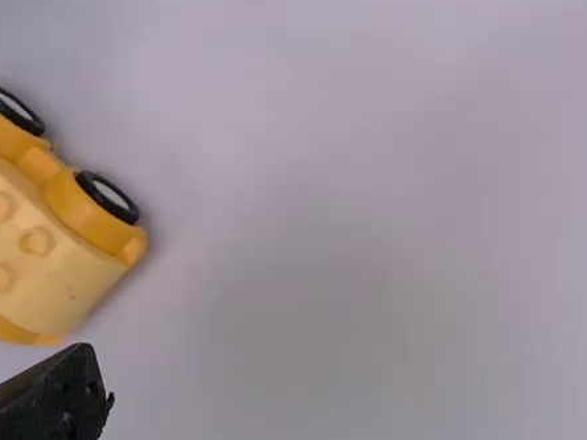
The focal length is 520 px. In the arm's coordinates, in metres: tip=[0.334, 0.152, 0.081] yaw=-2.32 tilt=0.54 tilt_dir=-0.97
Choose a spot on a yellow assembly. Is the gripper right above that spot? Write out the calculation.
Yellow assembly: pixel (35, 234)
Spot straight below the gripper: (319, 286)
Offset right in the picture ≈ -0.093 m
Offset up in the picture ≈ 0.023 m
Picture right, in the arm's axes = (cos(yaw), sin(yaw)) = (cos(-2.32), sin(-2.32)) = (-0.681, -0.732)
Picture up, in the arm's axes = (-sin(yaw), cos(yaw)) = (0.732, -0.681)
Move = offset right · picture right + offset up · picture up = -0.093 · (-0.681, -0.732) + 0.023 · (0.732, -0.681) = (0.080, 0.052) m
Goal = tip + move = (0.334, 0.152) + (0.080, 0.052) = (0.414, 0.204) m
Distance to move = √(0.080² + 0.052²) = 0.095 m
Lined up (within 0.02 m)? 0.095 ≥ 0.02, so no
